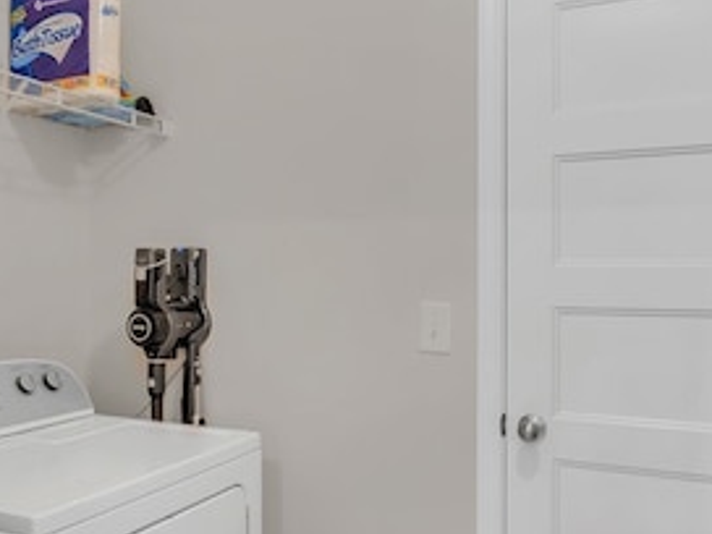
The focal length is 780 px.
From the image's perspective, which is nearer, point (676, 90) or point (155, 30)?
point (676, 90)

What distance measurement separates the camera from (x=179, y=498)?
1.53m

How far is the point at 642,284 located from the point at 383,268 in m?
0.62

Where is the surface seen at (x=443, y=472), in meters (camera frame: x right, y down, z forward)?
(0.21, 0.53, 2.03)

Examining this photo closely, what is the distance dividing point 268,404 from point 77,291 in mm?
730

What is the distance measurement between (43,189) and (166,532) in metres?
1.23

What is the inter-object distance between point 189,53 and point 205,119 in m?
0.21

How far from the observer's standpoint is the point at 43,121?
2252 mm

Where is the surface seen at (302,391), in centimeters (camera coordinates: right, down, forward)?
(-16, 35, 218)

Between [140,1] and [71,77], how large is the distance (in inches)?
19.1

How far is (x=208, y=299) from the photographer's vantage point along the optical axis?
2.28 m

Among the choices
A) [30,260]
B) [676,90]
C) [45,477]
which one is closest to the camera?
[45,477]

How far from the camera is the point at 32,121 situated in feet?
7.26

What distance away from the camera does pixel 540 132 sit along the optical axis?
196cm

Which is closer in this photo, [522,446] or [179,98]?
[522,446]

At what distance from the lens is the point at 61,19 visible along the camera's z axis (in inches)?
81.1

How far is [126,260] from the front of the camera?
7.87 feet

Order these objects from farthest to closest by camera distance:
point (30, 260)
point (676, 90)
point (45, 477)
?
point (30, 260) → point (676, 90) → point (45, 477)

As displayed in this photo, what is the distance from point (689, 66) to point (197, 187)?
131 centimetres

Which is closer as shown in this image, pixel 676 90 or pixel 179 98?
pixel 676 90

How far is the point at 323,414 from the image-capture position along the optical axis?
2.16m

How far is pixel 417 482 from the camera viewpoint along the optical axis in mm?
2054

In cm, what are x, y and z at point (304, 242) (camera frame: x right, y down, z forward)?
(-15, -7, 217)
